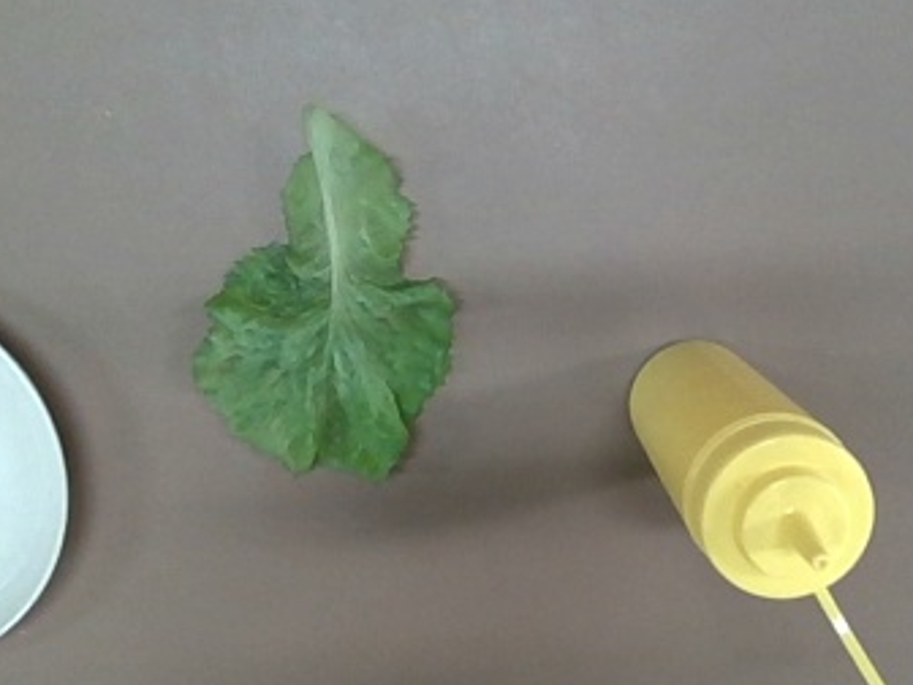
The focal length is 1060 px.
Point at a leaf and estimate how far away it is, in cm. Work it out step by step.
Location: (327, 349)
Endpoints: (267, 452), (401, 198)
Apparent span = sqrt((401 - 267)^2 + (452 - 198)^2) = 287 px
Physical span: about 14.2 cm
Depth = focal length * physical span / apparent span = 1060 * 14.2 / 287 = 52.4 cm
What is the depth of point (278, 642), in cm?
55.0
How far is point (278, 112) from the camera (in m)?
0.49
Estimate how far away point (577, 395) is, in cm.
52.3
